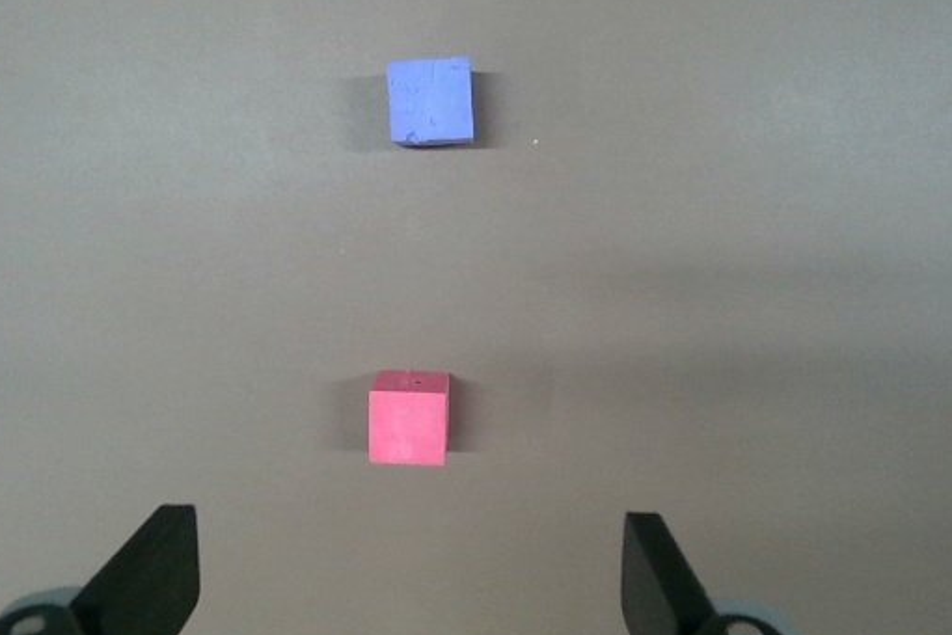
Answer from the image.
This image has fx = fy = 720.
As seen by the hand camera, should the hand move up or down to line up on the purple cube @ 427,90?
Answer:
Looks like up.
What's the along-axis gap between the gripper tips and the red-pink cube @ 407,401?
Answer:
Close to 39.2 cm.
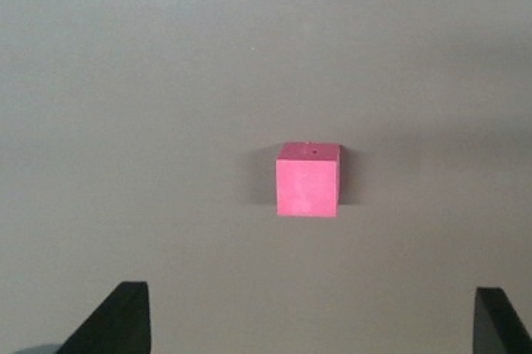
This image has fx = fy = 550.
What's the along-axis gap between the gripper tips and the red-pink cube?
Answer:
Close to 37.6 cm.
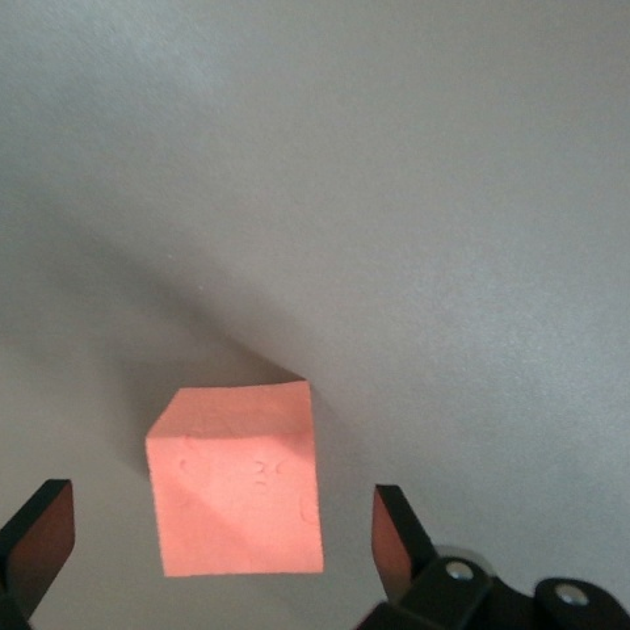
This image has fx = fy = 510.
What's the along-axis gap between the gripper tips and the orange block?
Answer:
Close to 1.7 cm.
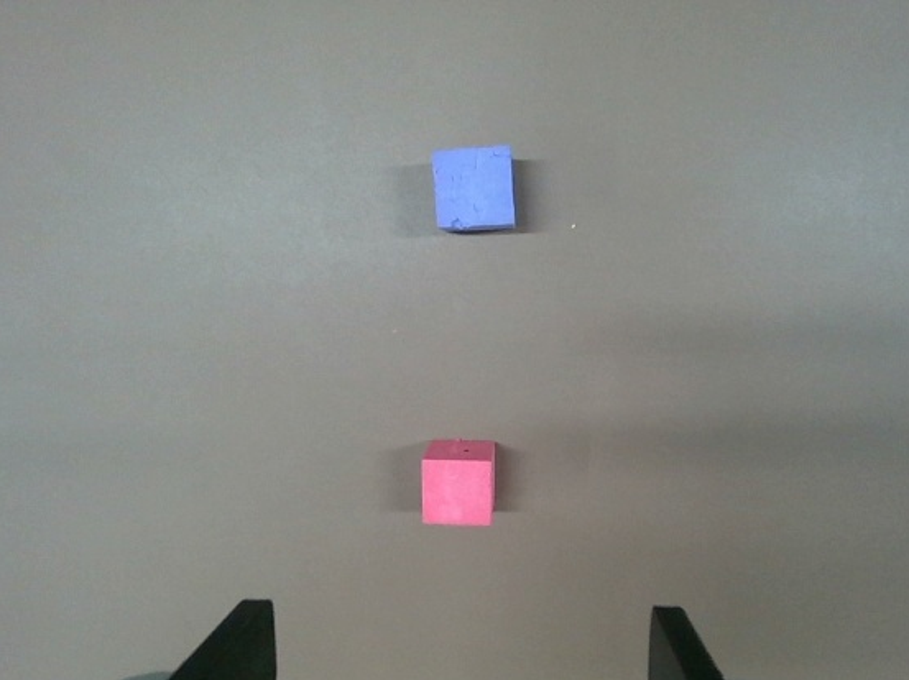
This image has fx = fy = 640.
What's the along-axis gap between the gripper tips and the red-pink cube?
Answer:
Close to 37.8 cm.
